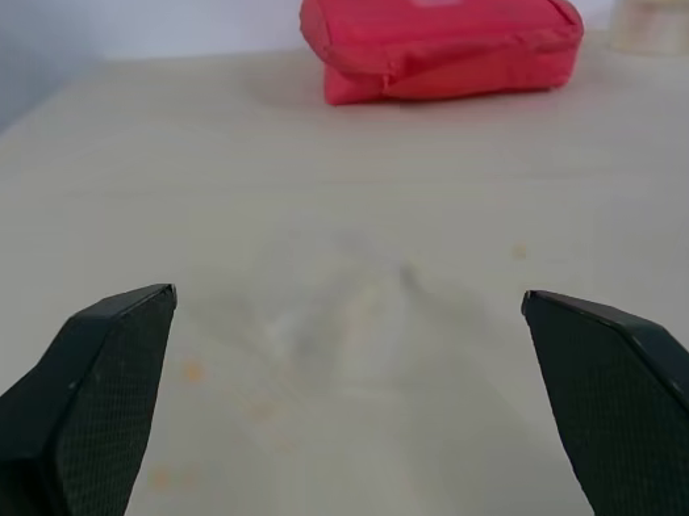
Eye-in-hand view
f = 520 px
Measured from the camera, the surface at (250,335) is 22.4 cm away.
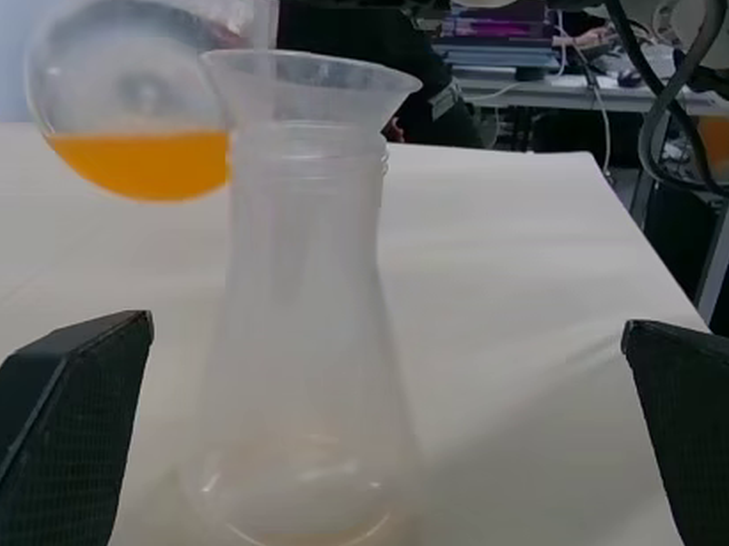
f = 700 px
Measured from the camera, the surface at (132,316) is 9.4 cm away.
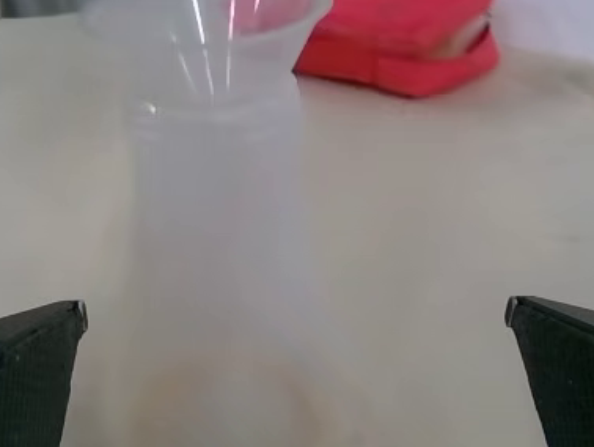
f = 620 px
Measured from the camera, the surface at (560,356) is 8.7 cm away.
